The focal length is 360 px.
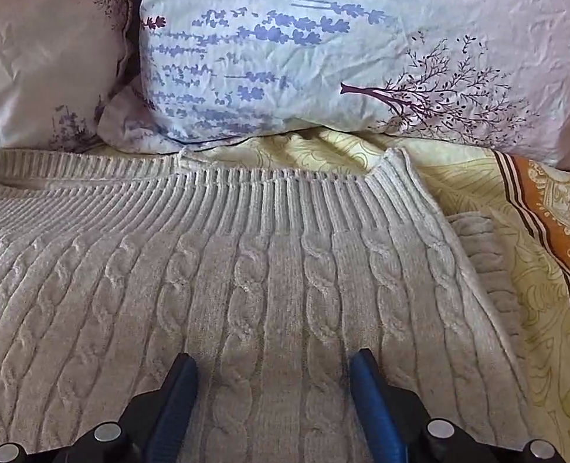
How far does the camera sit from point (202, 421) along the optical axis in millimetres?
97

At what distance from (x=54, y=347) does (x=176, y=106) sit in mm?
186

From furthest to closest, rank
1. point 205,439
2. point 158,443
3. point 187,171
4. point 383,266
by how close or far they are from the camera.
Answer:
point 187,171, point 383,266, point 205,439, point 158,443

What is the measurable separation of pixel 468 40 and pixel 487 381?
0.607ft

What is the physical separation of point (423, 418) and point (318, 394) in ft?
0.126

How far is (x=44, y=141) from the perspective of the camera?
9.06 inches

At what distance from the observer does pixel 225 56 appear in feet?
0.698

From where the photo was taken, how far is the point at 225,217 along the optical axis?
17.9cm

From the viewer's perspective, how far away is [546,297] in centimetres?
15.3

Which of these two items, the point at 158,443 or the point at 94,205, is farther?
the point at 94,205

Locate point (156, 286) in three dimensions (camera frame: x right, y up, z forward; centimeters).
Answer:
(-5.1, -2.1, 13.8)

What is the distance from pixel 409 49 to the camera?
188 mm

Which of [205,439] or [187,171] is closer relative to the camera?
[205,439]

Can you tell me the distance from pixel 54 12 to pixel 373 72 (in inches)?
8.62

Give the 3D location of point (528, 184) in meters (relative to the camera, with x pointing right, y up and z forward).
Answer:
(0.177, 0.039, 0.220)

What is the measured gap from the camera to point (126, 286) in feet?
0.448

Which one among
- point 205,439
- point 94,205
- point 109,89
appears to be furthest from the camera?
point 109,89

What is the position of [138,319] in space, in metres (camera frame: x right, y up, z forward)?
(-0.055, -0.032, 0.125)

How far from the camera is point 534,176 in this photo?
0.723 feet

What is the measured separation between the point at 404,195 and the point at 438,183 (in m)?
0.051

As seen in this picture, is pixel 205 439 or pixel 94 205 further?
pixel 94 205

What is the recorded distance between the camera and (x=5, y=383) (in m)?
0.094

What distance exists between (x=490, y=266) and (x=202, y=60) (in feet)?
0.684
